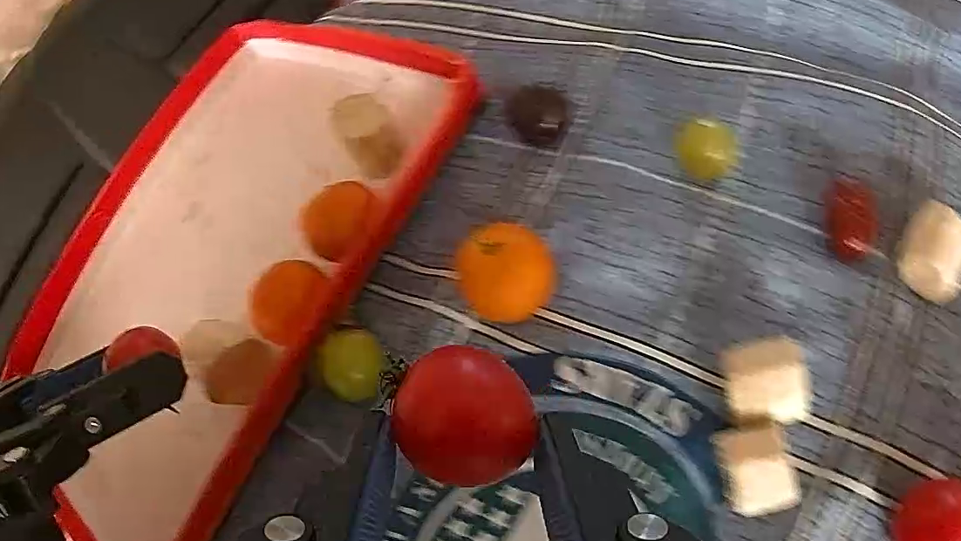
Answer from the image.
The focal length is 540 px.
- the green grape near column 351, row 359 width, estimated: 1.0 inches
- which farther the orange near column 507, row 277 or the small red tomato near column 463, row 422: the orange
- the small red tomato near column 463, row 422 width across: 1.3 inches
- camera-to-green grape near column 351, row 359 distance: 7.8 inches
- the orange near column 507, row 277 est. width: 1.4 inches
